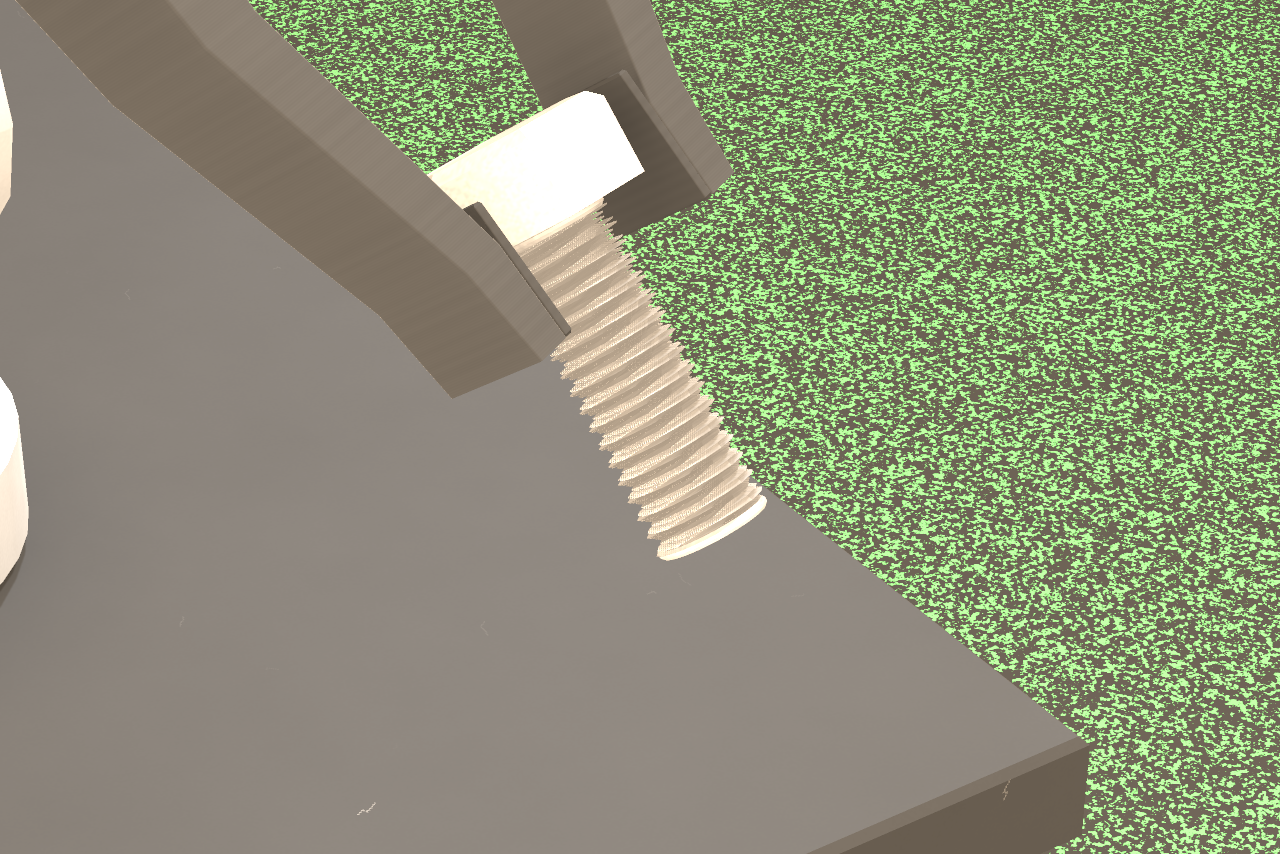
How much further away from here is the spot at pixel (x=522, y=588) than the bolt at (x=609, y=318) in inches? Format: JSON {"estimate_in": 11.5}
Checking: how far is the spot at pixel (x=19, y=447) from my camera right now in inches? Format: JSON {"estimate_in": 32.7}
Which sits in front relative to the camera, the spot at pixel (x=1083, y=271) or the spot at pixel (x=387, y=268)? Format: JSON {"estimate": "spot at pixel (x=387, y=268)"}
Estimate how far from the lens the spot at pixel (x=1150, y=29) is. (Unit: inches) Format: JSON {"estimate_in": 124.3}
